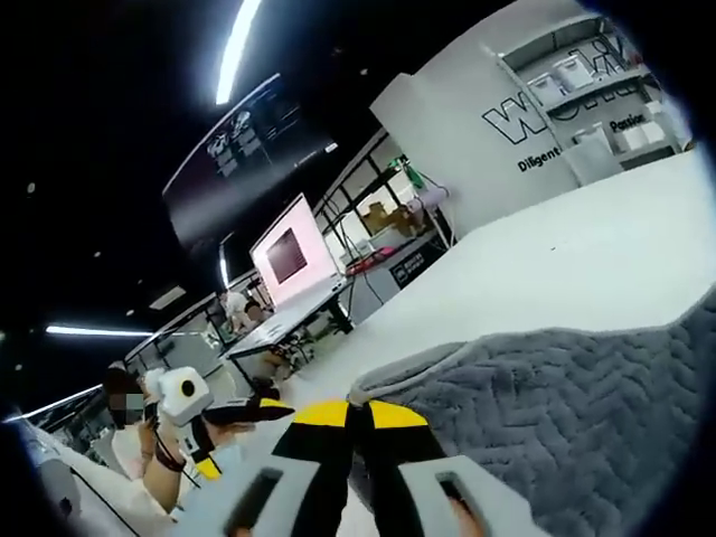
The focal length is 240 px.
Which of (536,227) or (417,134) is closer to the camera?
(536,227)

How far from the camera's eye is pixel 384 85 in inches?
84.41

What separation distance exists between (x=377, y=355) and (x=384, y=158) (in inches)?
149.09

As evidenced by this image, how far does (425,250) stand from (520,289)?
7.535 feet

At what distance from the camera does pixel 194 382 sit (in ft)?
0.795

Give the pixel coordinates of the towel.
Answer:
(559,414)

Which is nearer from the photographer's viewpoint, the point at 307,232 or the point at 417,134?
the point at 307,232

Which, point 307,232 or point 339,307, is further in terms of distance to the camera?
point 339,307

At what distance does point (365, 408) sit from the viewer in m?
0.102

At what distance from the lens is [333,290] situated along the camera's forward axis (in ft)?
1.728

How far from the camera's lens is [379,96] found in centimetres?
228.7

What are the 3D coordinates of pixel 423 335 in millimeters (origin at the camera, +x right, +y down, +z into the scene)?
(107, 81, 383)

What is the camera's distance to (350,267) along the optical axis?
8.939 ft

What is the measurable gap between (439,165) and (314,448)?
2878mm

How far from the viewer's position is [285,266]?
2.184ft

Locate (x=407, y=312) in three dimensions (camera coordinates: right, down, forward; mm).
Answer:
(108, 58, 525)

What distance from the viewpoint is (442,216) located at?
263.6cm

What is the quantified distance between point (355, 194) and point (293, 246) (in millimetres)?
4037
